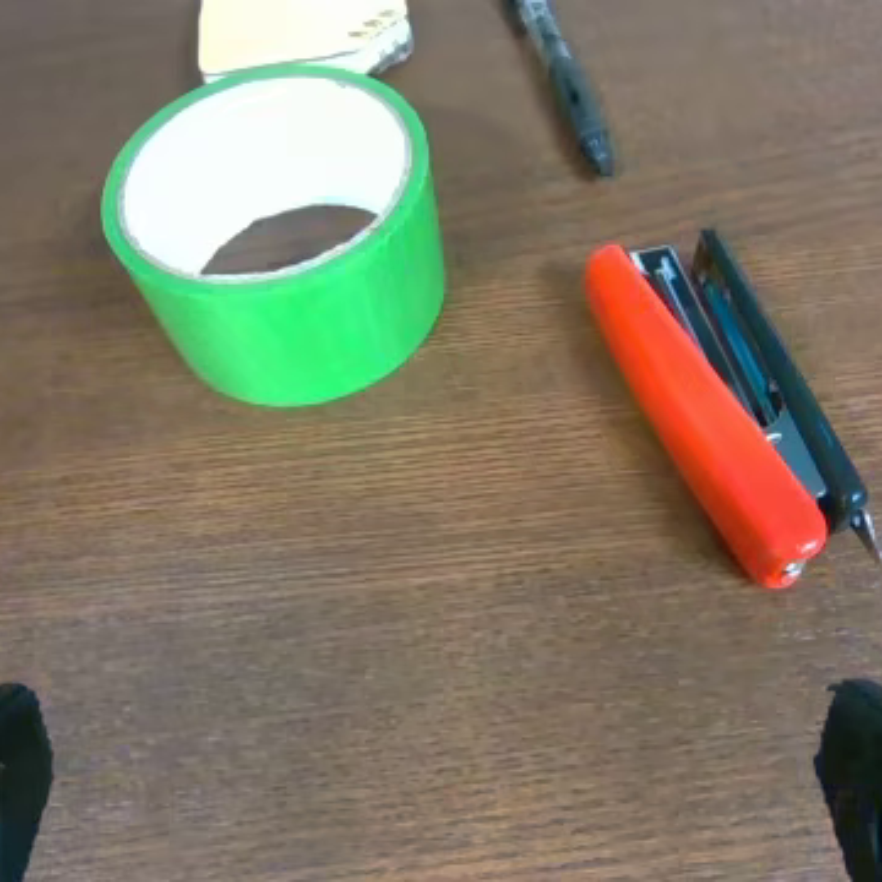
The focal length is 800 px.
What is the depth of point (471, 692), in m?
0.188
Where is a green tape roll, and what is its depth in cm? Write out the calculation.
Position in the image: (292, 135)
Edges: (249, 73), (296, 403)
Size in pixels = √((296 − 249)² + (403 − 73)²) = 333 px
Real size ≈ 9.7 cm
Distance from the camera = focal length × real size ÷ size in pixels = 800 × 9.7 ÷ 333 = 23.3 cm
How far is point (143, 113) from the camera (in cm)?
30.8
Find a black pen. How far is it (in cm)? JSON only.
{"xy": [576, 99], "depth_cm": 28.0}
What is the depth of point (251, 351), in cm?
21.0
